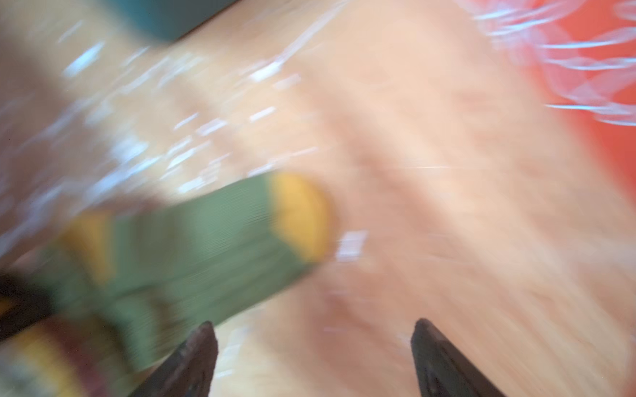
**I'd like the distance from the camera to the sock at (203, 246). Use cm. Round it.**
The estimated depth of the sock at (203, 246) from the camera is 19 cm.

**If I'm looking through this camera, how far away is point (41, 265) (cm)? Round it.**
The z-distance from the camera to point (41, 265) is 15 cm.

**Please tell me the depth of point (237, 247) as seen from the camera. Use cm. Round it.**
Along the camera's viewing axis, point (237, 247) is 19 cm out.

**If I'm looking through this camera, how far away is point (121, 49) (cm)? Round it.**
From the viewpoint of this photo, point (121, 49) is 20 cm away.

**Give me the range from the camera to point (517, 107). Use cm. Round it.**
Point (517, 107) is at a depth of 37 cm.

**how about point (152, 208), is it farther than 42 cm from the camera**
no

